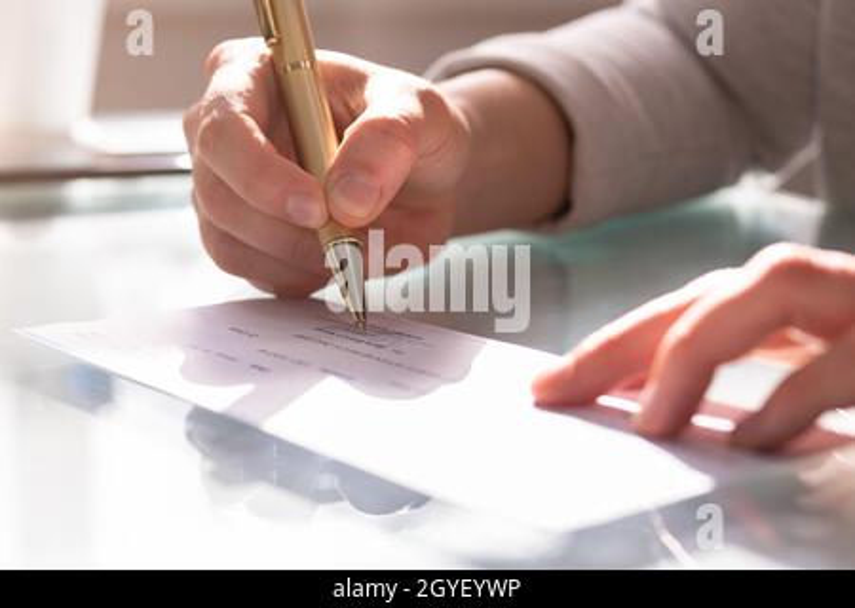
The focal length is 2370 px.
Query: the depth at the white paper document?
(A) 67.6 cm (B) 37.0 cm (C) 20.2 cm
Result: A
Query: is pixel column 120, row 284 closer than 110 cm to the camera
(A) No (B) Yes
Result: B
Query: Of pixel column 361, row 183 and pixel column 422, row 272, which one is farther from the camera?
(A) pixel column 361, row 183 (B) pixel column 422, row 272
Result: B
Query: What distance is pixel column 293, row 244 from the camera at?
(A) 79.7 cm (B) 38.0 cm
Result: A
